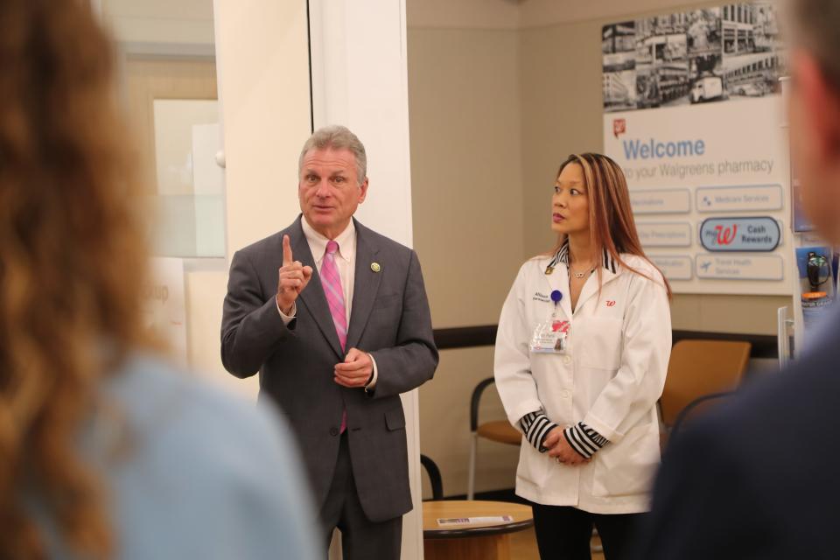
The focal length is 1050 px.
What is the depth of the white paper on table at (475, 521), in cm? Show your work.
Endpoints: (437, 523), (513, 520)
Actual size ~ 30.5 cm
Apparent size = sqrt((513 - 437)**2 + (523 - 520)**2) = 76 px
Distance from the camera = focal length * actual size / apparent size = 1050 * 30.5 / 76 = 421.4 cm
